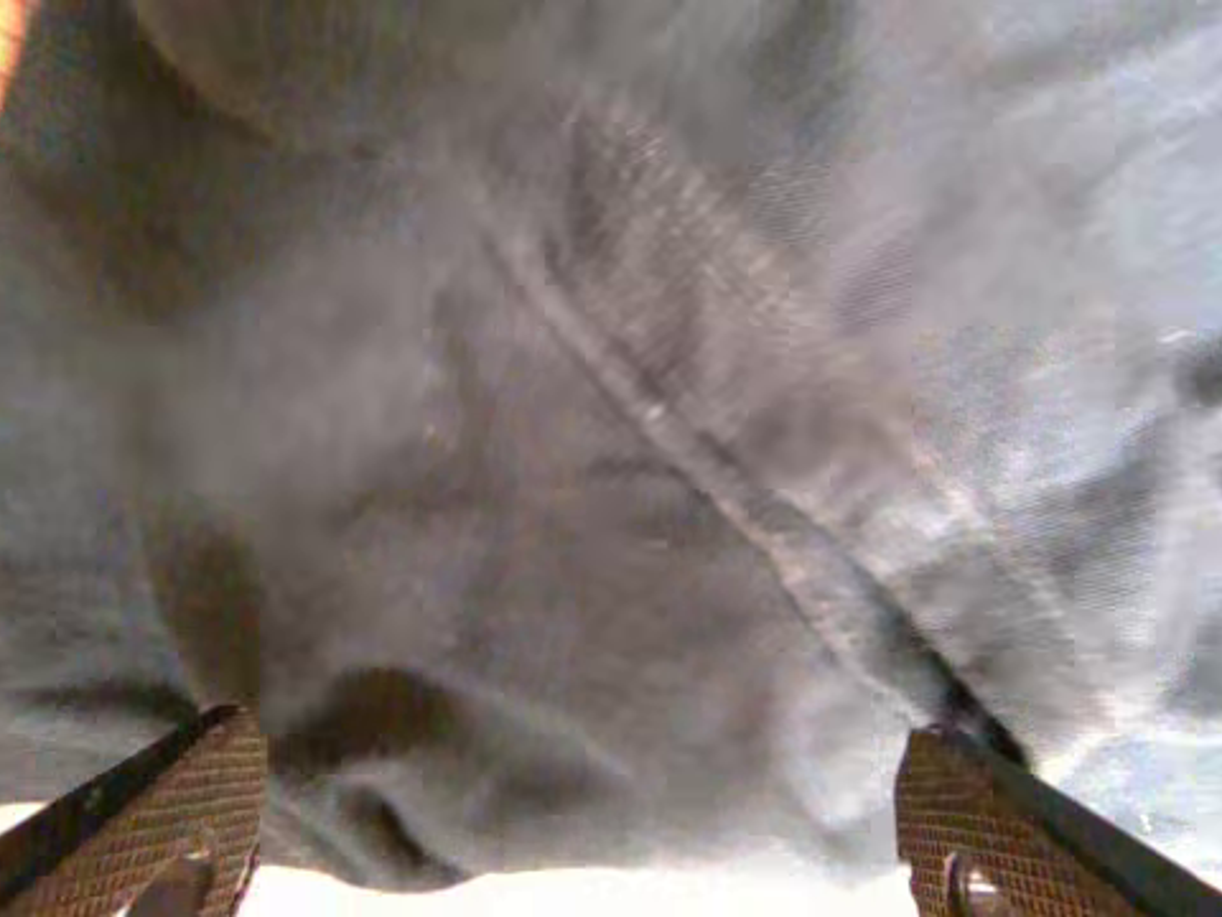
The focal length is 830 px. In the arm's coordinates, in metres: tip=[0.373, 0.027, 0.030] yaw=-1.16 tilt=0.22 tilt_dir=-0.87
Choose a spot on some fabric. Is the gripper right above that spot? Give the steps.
Fabric: pixel (668, 393)
Where the gripper would land: (528, 576)
Gap right in the image ~ 0.021 m
Gap up in the image ~ 0.030 m
Image right, in the arm's axes = (cos(yaw), sin(yaw)) = (cos(-1.16), sin(-1.16)) = (0.399, -0.917)
Image up, in the arm's axes = (-sin(yaw), cos(yaw)) = (0.917, 0.399)
Move = gap right * image right + gap up * image up = 0.021 * (0.399, -0.917) + 0.030 * (0.917, 0.399) = (0.036, -0.007) m
Target = tip + move = (0.373, 0.027) + (0.036, -0.007) = (0.409, 0.020) m
Length of the move = sqrt(0.036**2 + (-0.007)**2) = 0.037 m
Lined up (within 0.02 m)? 0.037 >= 0.02, so no
